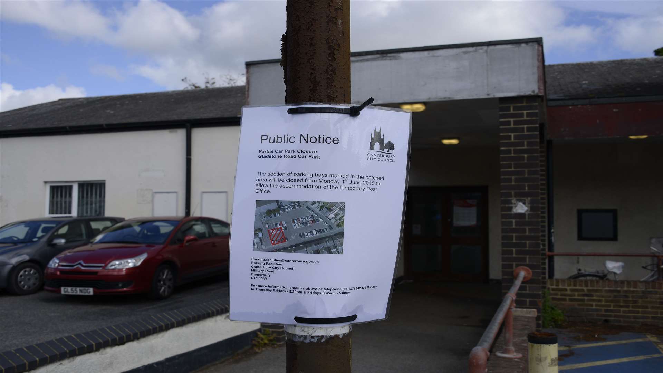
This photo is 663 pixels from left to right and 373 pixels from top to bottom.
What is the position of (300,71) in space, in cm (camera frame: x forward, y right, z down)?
(241, -13, -48)

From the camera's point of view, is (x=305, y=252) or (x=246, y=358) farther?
(x=246, y=358)

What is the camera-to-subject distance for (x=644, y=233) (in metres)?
12.3

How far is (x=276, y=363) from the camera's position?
271 inches

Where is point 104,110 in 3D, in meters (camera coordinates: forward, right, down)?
(18.16, -7.22, -2.43)

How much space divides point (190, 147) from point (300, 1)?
12.9 meters

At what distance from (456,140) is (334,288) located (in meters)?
9.88

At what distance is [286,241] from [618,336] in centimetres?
751

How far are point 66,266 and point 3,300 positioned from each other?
1.48m

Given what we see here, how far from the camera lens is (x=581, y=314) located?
8836 millimetres

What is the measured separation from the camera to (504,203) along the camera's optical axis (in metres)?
7.15

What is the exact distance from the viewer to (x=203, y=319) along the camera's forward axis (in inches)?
265

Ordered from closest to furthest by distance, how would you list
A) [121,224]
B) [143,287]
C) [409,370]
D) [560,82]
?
[409,370]
[143,287]
[121,224]
[560,82]

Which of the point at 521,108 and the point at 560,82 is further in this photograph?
the point at 560,82

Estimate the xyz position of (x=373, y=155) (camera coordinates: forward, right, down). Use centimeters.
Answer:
(236, 17, -13)

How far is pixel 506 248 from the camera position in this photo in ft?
23.3

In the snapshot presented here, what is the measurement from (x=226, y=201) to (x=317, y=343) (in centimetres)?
1246

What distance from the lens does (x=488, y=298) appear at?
11.4 meters

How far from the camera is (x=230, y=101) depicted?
1717cm

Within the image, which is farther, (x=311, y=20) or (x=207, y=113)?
(x=207, y=113)

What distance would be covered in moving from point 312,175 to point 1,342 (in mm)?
5960

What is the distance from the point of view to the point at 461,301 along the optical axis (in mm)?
11023

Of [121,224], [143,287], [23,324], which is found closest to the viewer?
[23,324]
